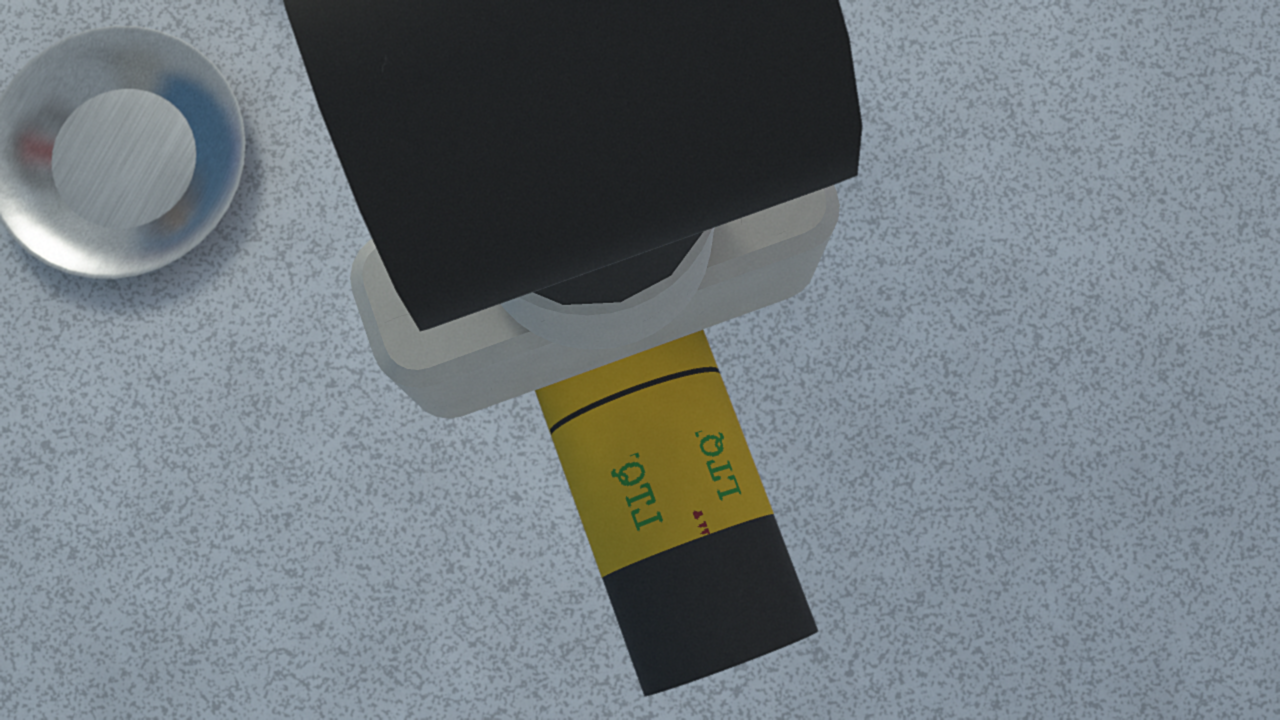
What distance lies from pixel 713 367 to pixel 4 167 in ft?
1.811

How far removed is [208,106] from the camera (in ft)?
2.773

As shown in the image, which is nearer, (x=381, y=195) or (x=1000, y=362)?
(x=381, y=195)

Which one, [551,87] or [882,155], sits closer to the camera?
[551,87]

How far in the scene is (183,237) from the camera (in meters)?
0.829

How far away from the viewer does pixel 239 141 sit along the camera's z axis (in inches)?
32.86

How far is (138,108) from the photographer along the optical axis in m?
0.854

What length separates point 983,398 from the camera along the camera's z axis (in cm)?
82.5

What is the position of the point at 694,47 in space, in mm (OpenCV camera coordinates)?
(8, -47, 217)

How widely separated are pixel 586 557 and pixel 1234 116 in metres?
0.461

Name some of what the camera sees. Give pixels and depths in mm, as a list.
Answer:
- plate (117, 152): 850 mm

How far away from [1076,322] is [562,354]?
52.7 cm

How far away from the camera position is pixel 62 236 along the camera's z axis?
83.4cm

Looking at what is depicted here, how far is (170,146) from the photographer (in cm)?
85.0

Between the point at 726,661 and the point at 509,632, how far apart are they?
391 mm

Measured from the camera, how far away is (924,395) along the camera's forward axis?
2.708 feet

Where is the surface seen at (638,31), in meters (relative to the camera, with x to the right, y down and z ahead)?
(0.000, -0.049, 0.215)
